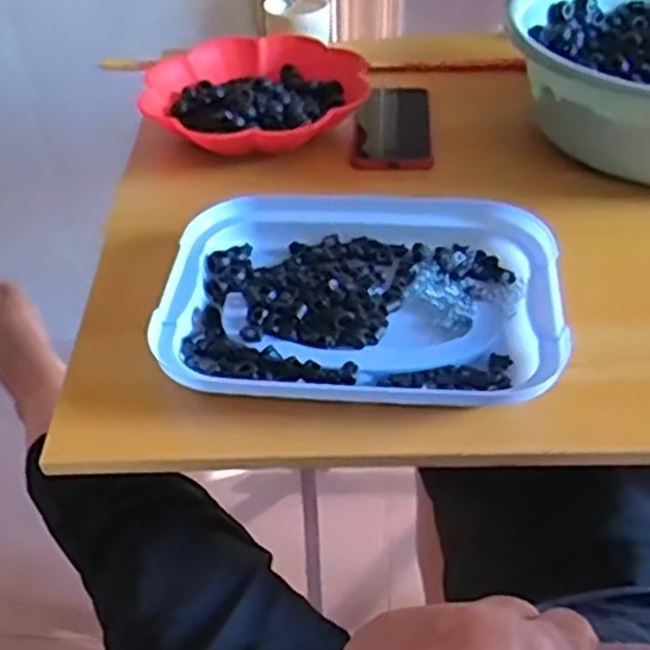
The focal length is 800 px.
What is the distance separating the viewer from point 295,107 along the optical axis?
0.719m

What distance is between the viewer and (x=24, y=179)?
1272 mm

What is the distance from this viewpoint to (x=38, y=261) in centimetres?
135.9

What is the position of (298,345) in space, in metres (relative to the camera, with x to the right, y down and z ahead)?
(-0.018, 0.015, 0.519)

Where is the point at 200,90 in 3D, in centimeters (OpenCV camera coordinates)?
(-11.9, -21.6, 79.2)

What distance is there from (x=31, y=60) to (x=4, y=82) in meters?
0.076

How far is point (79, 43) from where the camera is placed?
1.113 m

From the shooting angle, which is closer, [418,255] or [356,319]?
[356,319]

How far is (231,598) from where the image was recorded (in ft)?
1.690

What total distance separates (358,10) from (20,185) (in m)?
0.574

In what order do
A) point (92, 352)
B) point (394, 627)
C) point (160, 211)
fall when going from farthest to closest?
point (160, 211)
point (92, 352)
point (394, 627)

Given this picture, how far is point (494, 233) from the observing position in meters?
0.600

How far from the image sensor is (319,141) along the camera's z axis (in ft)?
2.394

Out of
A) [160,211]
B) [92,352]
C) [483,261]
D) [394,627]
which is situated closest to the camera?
[394,627]

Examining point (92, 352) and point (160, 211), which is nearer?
point (92, 352)

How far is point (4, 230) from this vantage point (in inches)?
52.88

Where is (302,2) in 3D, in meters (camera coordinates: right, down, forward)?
(-0.027, -0.332, 0.906)

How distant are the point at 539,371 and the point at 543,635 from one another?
266 millimetres

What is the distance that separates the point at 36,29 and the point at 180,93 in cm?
43.3

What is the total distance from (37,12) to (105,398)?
2.533 ft

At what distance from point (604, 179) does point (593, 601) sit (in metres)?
0.382

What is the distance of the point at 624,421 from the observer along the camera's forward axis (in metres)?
0.482

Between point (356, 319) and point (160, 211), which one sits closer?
point (356, 319)
